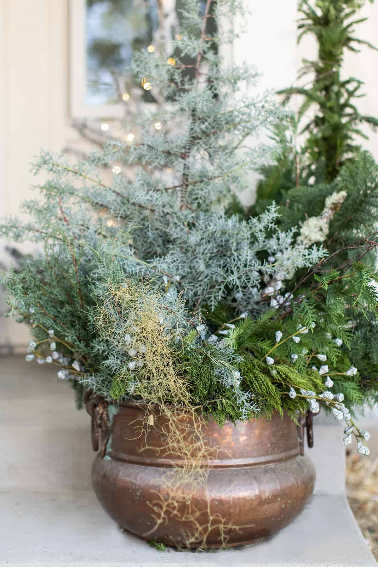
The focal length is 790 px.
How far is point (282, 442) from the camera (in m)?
1.436
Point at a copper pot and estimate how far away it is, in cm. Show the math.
Location: (208, 506)
Opposite edges: (92, 467), (312, 491)
Apparent span = √((312 − 92)² + (491 − 467)²) = 221 px
Actual span ≈ 39.0 cm
Distance = focal length × actual span ÷ apparent span = 790 × 39.0 ÷ 221 = 139.4 cm
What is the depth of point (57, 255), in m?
1.495
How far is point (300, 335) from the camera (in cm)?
138.0
